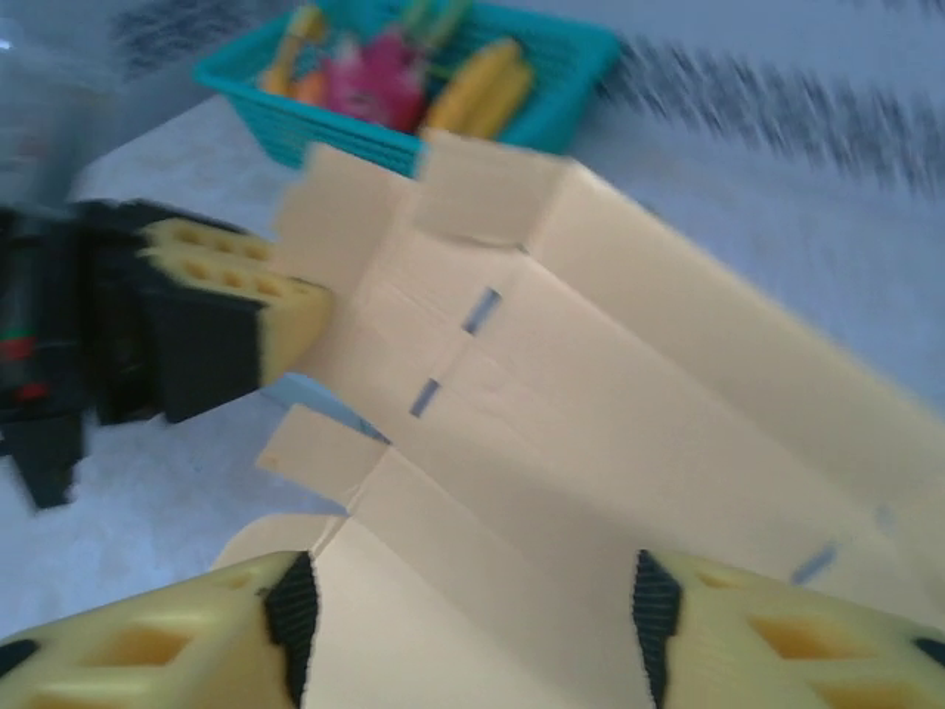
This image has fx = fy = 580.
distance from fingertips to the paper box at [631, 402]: 12.6 cm
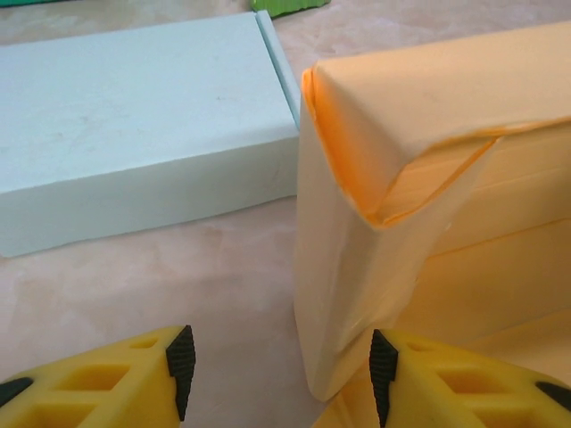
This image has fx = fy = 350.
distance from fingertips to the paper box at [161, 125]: 10.7 cm
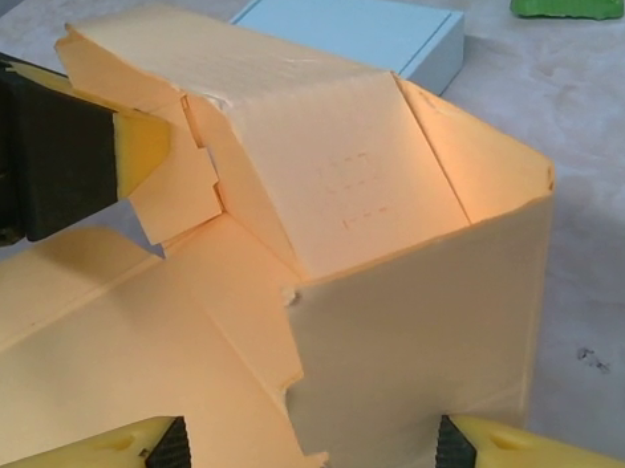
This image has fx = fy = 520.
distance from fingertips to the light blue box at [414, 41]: 26.6 cm
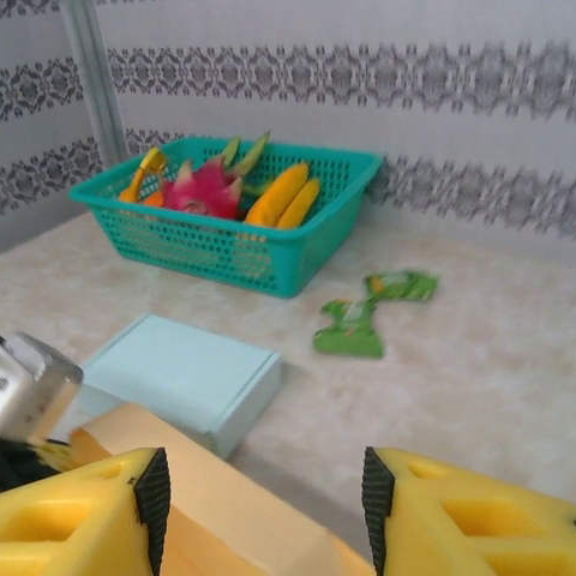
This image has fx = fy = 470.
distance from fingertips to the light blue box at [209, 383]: 29.7 cm
